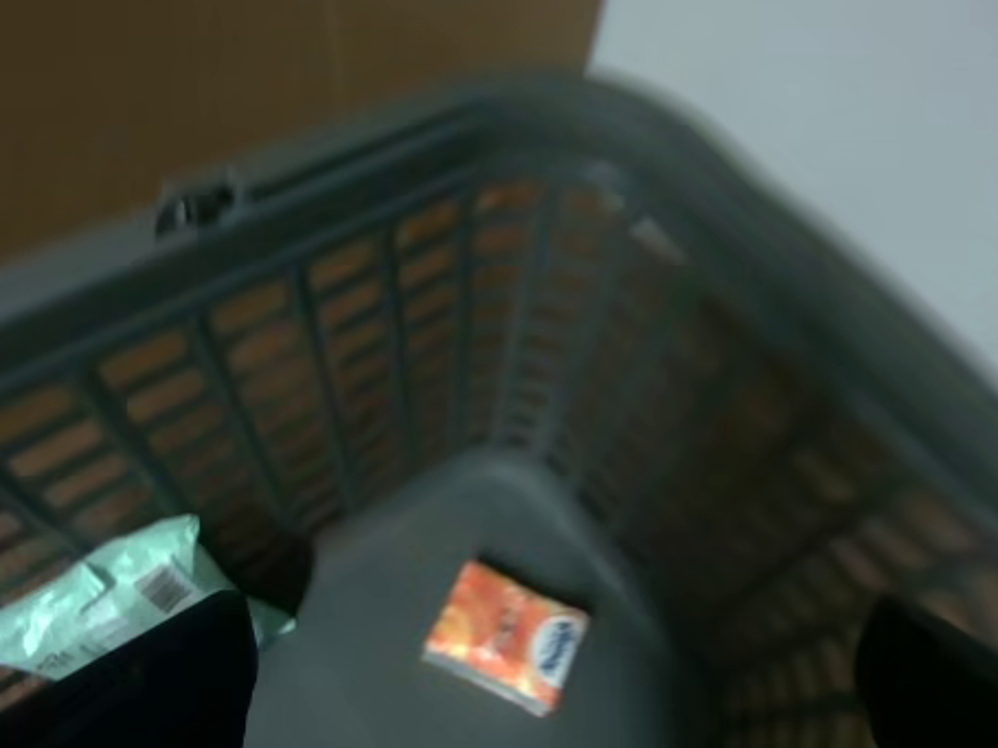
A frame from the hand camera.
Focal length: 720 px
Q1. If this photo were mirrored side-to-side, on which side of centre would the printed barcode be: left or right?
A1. right

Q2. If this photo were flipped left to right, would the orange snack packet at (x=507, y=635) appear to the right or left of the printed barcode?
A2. left

